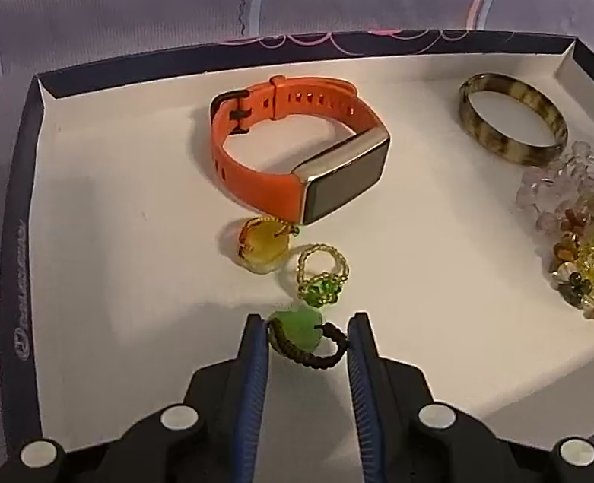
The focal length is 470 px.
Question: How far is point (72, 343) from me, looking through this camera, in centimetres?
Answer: About 13.1 cm

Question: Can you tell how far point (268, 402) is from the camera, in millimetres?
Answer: About 129 mm

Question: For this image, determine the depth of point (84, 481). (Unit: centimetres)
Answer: About 6.7 cm

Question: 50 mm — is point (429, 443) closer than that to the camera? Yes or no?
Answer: No

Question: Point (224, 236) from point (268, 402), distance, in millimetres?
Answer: About 59 mm

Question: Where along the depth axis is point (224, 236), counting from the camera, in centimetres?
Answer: About 16.0 cm

